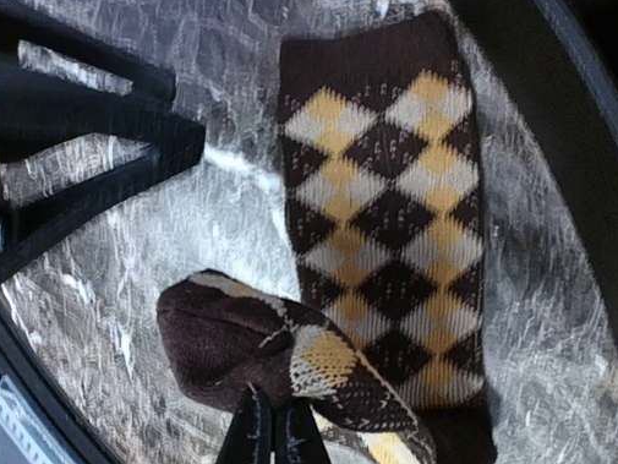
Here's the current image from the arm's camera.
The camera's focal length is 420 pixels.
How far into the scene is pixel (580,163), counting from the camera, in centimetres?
About 10.7cm
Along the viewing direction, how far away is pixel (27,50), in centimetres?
About 21.8cm
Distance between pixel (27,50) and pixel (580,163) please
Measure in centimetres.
About 30.8cm
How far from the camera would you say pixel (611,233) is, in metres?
About 0.106m
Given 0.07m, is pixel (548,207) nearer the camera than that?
No
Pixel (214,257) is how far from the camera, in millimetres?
About 195mm
